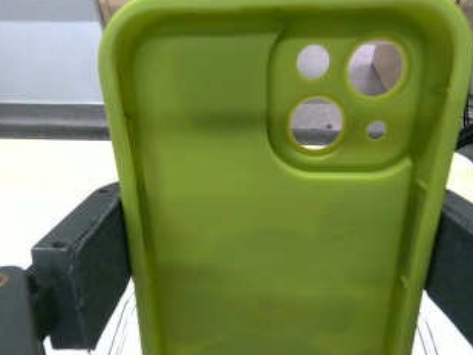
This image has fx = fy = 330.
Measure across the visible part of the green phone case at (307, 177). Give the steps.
Real span ~ 7.3 cm
Opposite edges: (120, 177), (447, 177)
Span in the image = 447 - 120 = 327 px
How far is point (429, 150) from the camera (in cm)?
7.2
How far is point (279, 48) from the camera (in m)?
0.070
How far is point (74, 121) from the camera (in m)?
1.452
